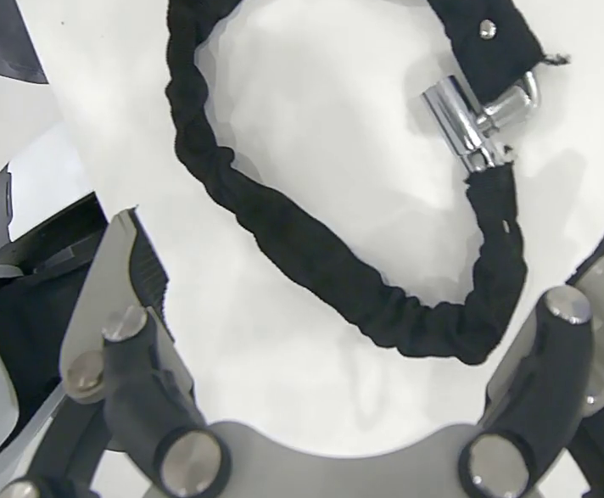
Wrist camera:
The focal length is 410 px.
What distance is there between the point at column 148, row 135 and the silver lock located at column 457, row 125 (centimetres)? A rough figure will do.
Just about 19 centimetres.
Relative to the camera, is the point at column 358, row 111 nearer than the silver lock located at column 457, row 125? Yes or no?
No.
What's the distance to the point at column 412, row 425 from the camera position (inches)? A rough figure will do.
Estimated at 10 inches.
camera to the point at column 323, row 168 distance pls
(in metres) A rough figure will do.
Roughly 0.22 metres from the viewpoint.
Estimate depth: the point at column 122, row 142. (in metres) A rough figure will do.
Its depth is about 0.27 metres.
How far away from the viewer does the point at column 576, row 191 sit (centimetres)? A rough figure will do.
It's roughly 17 centimetres from the lens.
